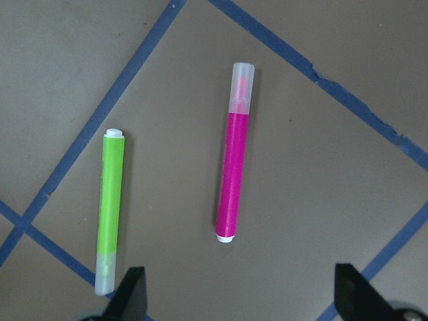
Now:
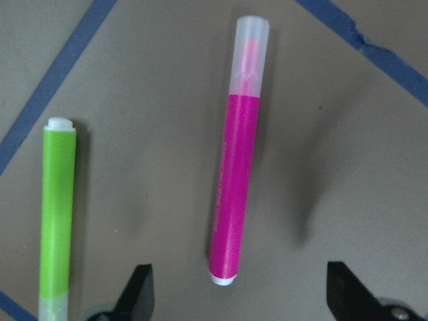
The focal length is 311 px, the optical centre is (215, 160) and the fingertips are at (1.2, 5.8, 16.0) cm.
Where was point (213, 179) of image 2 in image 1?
[218, 170]
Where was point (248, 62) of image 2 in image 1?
[240, 92]
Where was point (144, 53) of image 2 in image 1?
[170, 85]
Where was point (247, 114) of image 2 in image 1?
[240, 126]
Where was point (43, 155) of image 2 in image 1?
[103, 154]
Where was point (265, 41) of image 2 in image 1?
[252, 77]
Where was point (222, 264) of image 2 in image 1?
[225, 228]
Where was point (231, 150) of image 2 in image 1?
[230, 150]
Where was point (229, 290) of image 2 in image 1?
[229, 246]
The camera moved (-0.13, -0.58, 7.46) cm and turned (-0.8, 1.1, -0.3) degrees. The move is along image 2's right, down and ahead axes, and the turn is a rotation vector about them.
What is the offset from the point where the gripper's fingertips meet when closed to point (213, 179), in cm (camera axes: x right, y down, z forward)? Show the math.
Same point in image 1: (218, 170)
Lens distortion: small
Without the rotation = (218, 170) rotated by (0.8, -1.1, 0.3) degrees = (212, 166)
Parallax in y = 166 - 179 = -13 px
Pixels from centre = 166 - 160 = 6 px
Depth = (focal length * move down - pixels from centre * move ahead) / parallax = (311 * (-0.58) - 6 * 7.46) / (-13) = (-180.38 - 44.76) / (-13) = -225.14 / (-13) = 17.3 cm
Right of the camera = (x - centre x) * depth / focal length = (213 - 215) * 17.3 / 311 = -0.1 cm
Down from the camera = (y - centre y) * depth / focal length = (179 - 160) * 17.3 / 311 = 1.1 cm
Offset = (right, down, depth) - fingertips = (-0.1, 1.1, 17.3) - (1.2, 5.8, 16.0) = (-1.3, -4.7, 1.3) cm
Between the fingers? no
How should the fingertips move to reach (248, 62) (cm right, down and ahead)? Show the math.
Same point in image 1: (240, 92)
Lens distortion: small
Without the rotation = (240, 92) rotated by (0.8, -1.1, 0.3) degrees = (234, 88)
Parallax in y = 88 - 62 = 26 px
Pixels from centre = 88 - 160 = -72 px
Depth = (focal length * move down - pixels from centre * move ahead) / parallax = (311 * (-0.58) - (-72) * 7.46) / 26 = (-180.38 - (-537.12)) / 26 = 356.74 / 26 = 13.7 cm
Right of the camera = (x - centre x) * depth / focal length = (248 - 215) * 13.7 / 311 = 1.5 cm
Down from the camera = (y - centre y) * depth / focal length = (62 - 160) * 13.7 / 311 = -4.3 cm
Offset = (right, down, depth) - fingertips = (1.5, -4.3, 13.7) - (1.2, 5.8, 16.0) = (0.3, -10.1, -2.3) cm
Between the fingers? no
